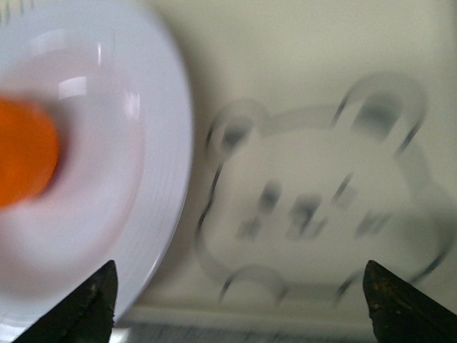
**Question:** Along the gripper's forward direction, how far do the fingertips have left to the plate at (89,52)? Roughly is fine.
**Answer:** 17 cm

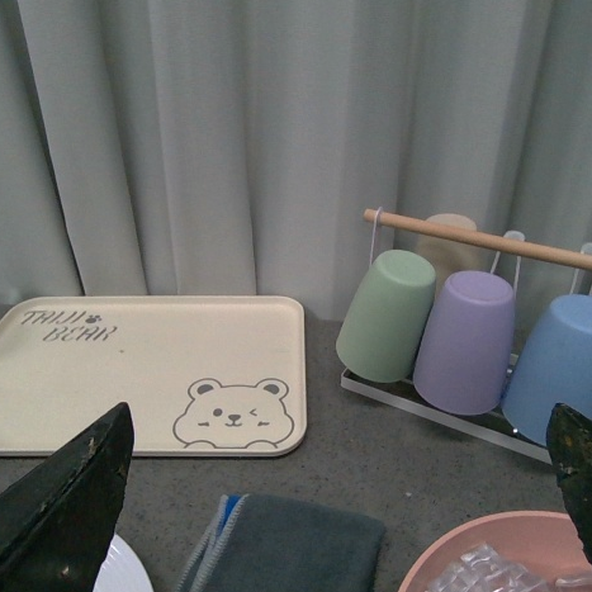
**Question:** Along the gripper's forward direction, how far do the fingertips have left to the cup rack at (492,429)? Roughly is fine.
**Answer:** 27 cm

